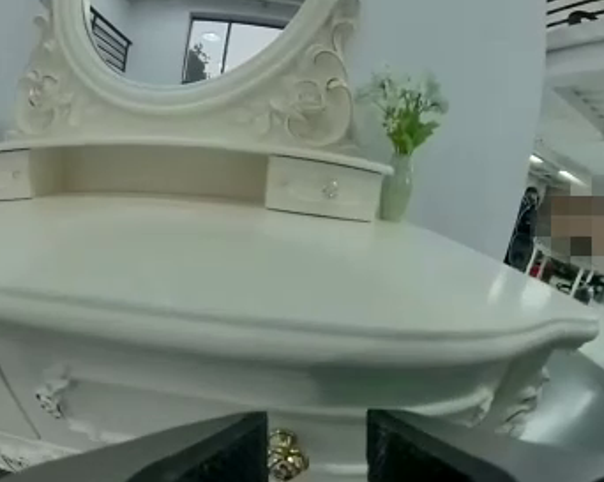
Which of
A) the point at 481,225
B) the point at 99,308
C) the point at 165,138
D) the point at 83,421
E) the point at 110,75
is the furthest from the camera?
the point at 481,225

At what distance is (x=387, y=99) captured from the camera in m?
0.41

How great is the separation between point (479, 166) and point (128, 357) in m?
0.77

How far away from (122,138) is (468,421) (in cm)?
51.0

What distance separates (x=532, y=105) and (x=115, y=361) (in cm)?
99.5

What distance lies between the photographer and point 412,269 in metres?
0.18

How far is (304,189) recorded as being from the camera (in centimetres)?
38.8

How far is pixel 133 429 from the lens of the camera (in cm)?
13.6

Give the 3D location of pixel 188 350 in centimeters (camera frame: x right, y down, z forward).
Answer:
(-4.7, 4.4, 9.9)

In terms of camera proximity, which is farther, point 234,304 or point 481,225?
point 481,225

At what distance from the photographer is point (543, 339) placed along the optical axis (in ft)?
0.43

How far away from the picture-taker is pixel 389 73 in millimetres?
400

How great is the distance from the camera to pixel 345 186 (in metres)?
0.39

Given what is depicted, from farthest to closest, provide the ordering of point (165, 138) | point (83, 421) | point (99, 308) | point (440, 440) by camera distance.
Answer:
point (165, 138), point (83, 421), point (99, 308), point (440, 440)

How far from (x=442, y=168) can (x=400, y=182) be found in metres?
0.20

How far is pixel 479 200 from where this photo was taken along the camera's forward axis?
0.63m

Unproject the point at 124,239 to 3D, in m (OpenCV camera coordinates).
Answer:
(-0.133, -0.004, 0.181)

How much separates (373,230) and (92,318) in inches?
13.07

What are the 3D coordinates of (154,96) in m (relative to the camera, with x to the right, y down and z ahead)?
(-0.259, -0.262, 0.422)

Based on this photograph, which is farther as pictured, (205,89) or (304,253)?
(205,89)

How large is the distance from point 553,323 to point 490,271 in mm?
107

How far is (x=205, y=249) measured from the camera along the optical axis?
0.612 ft

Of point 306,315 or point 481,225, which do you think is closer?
point 306,315
